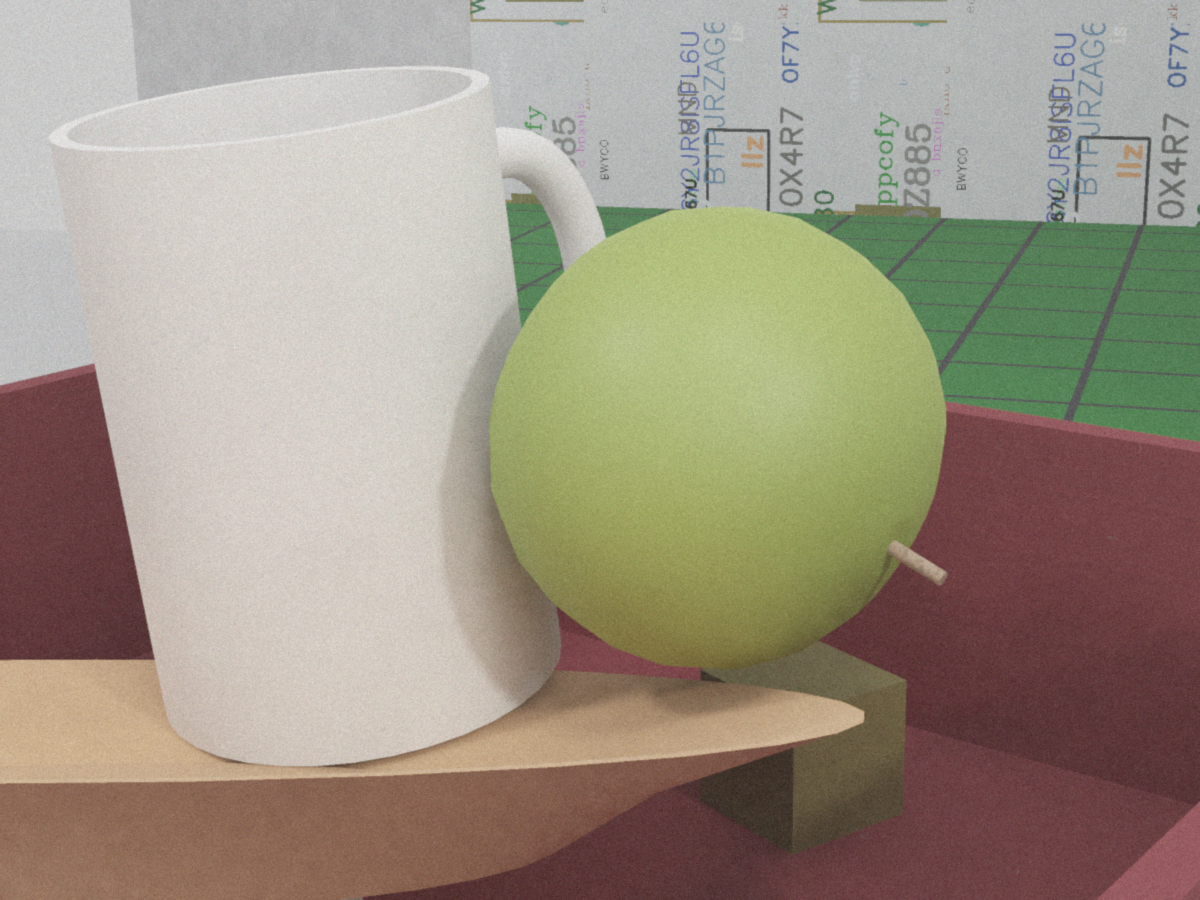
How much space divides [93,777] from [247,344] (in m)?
0.077

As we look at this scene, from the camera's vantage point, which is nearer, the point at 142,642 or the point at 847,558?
the point at 847,558

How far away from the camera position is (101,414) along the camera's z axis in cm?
44.4

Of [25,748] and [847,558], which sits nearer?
[847,558]

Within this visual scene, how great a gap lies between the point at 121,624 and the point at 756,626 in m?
0.208

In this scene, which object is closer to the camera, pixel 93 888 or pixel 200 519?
pixel 93 888

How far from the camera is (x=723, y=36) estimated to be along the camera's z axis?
1.106 metres

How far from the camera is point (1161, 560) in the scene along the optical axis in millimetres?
371

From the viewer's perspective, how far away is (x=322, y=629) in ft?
1.079

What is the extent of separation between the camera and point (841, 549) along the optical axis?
301 mm

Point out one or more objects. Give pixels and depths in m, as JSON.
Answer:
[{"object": "mug", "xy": [316, 399], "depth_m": 0.316}]

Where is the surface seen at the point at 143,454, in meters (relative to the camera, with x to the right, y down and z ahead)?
(-0.079, 0.001, 0.330)

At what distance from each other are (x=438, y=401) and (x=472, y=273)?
0.023m

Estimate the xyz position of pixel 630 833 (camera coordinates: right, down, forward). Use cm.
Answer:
(0.6, 7.4, 37.1)

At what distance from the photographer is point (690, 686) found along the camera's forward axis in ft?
1.118

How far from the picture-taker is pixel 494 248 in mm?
334

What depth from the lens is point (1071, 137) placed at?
1.059 meters

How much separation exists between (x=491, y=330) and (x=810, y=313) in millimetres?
63
